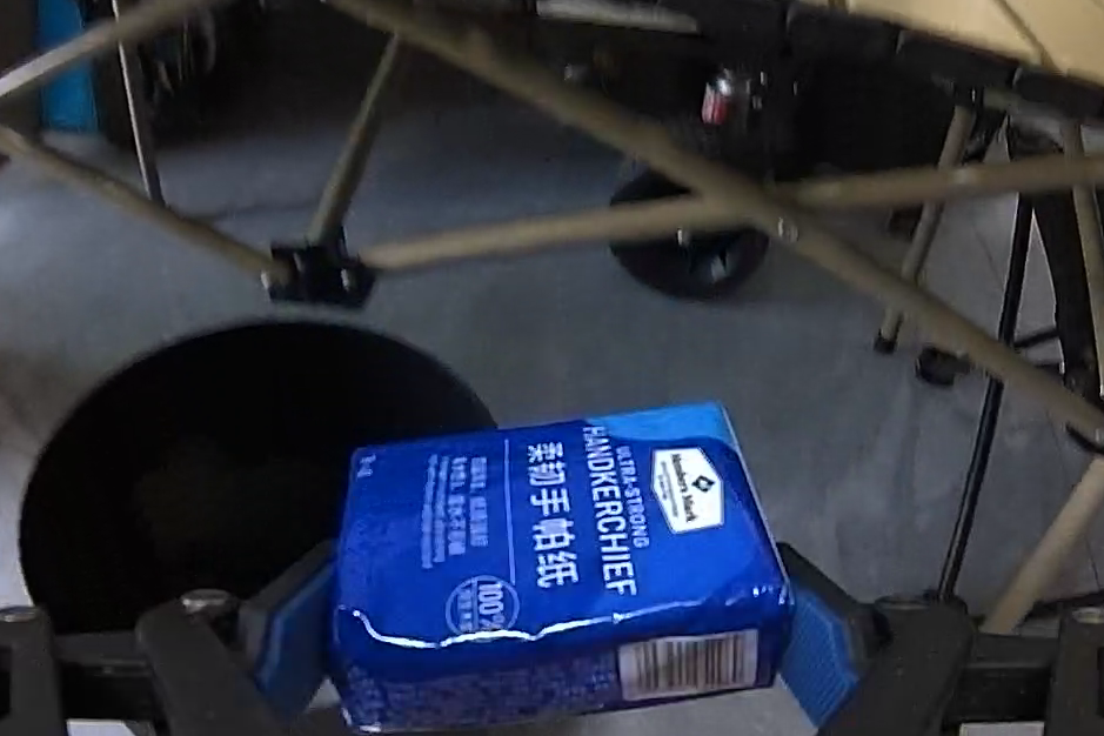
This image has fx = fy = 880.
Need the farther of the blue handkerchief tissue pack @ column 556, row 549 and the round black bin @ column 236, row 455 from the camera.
The round black bin
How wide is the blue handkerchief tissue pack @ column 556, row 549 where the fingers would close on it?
6.4 centimetres
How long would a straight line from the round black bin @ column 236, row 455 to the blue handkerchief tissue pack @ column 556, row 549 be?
37.3 centimetres
